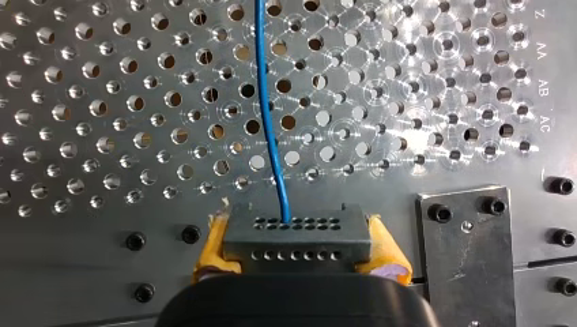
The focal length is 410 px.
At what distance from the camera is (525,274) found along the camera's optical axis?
0.790 feet

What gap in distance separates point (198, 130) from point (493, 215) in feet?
0.562

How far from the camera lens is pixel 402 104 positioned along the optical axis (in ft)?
0.742

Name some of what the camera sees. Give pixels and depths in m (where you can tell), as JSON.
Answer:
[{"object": "blue cable", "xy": [267, 102]}, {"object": "dark connector", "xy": [297, 230], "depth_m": 0.115}]

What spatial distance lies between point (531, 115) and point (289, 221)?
0.591 ft

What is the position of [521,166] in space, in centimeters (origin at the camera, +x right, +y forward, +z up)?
(13.1, 23.3, 0.5)

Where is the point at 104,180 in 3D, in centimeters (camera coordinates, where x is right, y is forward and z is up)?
(-10.2, 22.6, -0.3)

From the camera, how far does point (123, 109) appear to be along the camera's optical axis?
0.221m

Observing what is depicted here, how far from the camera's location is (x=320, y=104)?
0.736 feet

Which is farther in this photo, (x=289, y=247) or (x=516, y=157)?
(x=516, y=157)

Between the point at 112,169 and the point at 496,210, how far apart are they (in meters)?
0.213

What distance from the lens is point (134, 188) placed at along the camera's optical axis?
0.745 ft

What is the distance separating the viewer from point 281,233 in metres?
0.114

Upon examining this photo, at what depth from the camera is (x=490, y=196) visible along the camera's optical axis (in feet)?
0.752

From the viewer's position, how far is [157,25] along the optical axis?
21.6 centimetres

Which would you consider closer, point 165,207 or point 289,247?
point 289,247

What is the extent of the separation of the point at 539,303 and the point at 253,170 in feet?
0.610
